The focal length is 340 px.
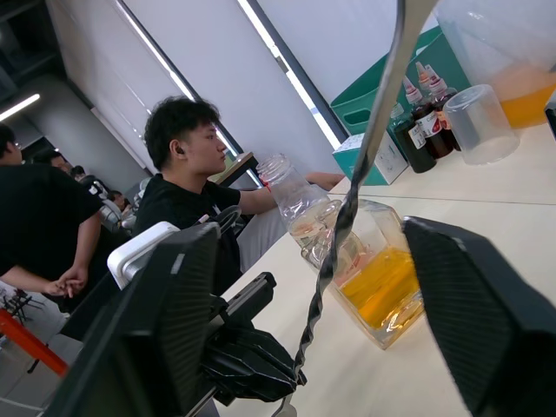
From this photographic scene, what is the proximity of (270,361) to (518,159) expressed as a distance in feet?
1.427

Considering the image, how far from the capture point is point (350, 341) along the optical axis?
35.9cm

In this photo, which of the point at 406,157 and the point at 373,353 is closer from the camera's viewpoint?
the point at 373,353

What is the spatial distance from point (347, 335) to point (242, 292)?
17.0 cm

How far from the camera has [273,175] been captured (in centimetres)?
37.7

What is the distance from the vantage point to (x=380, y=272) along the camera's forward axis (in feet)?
1.013

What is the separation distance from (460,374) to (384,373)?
259mm

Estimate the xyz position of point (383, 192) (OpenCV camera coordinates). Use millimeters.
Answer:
(177, -20, 578)

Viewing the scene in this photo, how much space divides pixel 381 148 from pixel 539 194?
251 millimetres

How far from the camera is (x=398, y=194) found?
0.546m

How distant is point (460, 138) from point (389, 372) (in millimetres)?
336

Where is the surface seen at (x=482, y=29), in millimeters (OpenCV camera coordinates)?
(262, -225, 435)

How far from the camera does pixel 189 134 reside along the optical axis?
966mm

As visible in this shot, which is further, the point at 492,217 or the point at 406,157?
the point at 406,157

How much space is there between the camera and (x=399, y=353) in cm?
31.2

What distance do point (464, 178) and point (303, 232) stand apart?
25.6 centimetres

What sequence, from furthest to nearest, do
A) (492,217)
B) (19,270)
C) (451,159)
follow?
(19,270) → (451,159) → (492,217)

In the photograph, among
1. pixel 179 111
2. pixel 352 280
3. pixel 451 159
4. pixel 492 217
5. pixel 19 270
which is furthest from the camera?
pixel 19 270

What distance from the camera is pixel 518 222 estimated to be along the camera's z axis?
0.350 meters

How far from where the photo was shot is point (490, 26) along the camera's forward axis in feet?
1.399

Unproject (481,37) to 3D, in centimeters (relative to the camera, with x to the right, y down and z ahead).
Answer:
(26.5, -21.7, 44.2)

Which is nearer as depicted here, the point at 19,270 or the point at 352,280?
the point at 352,280

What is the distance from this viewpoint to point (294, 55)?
1.427m
